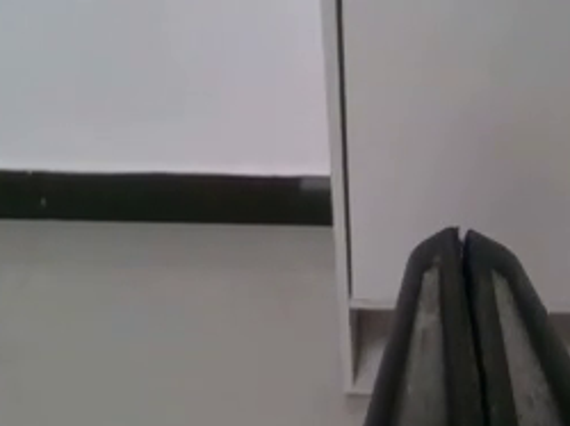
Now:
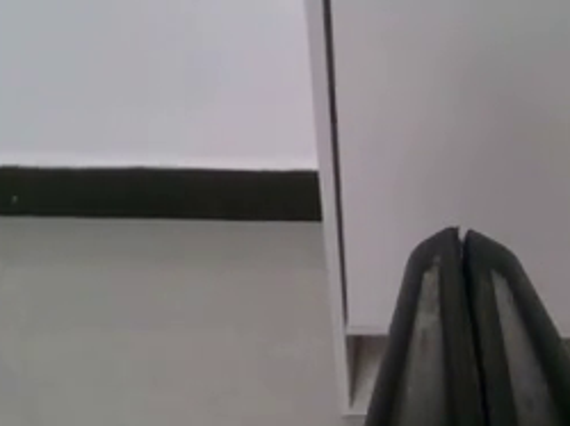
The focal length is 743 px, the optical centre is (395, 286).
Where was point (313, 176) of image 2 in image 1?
[321, 179]
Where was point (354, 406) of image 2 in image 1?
[357, 385]
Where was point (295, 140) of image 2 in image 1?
[303, 148]
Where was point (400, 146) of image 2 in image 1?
[400, 125]
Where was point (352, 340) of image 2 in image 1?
[355, 314]
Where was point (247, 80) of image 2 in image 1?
[260, 91]
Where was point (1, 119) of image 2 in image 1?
[34, 127]
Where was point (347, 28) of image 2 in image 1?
[356, 18]
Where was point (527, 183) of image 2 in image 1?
[511, 159]
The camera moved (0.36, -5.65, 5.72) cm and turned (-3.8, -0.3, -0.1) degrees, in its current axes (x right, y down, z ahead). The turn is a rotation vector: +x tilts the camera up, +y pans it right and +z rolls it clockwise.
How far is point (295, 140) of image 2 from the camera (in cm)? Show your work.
Match in image 1: (303, 148)
Lens distortion: small
With the camera's turn undone = (303, 148) rotated by (3.8, 0.3, 0.1) degrees = (306, 96)
Parallax in y = 96 − 140 = -44 px
Pixels from centre = 96 − 286 = -190 px
Depth = (focal length × move down − pixels from centre × move ahead) / parallax = (743 × (-5.65) − (-190) × 5.72) / (-44) = (-4197.95 − (-1086.8)) / (-44) = -3111.15 / (-44) = 70.7 cm
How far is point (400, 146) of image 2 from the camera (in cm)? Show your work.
Match in image 1: (400, 125)
Lens distortion: small
With the camera's turn undone = (400, 125) rotated by (3.8, 0.3, 0.1) degrees = (404, 73)
Parallax in y = 73 − 146 = -73 px
Pixels from centre = 73 − 286 = -213 px
Depth = (focal length × move down − pixels from centre × move ahead) / parallax = (743 × (-5.65) − (-213) × 5.72) / (-73) = (-4197.95 − (-1218.36)) / (-73) = -2979.59 / (-73) = 40.8 cm
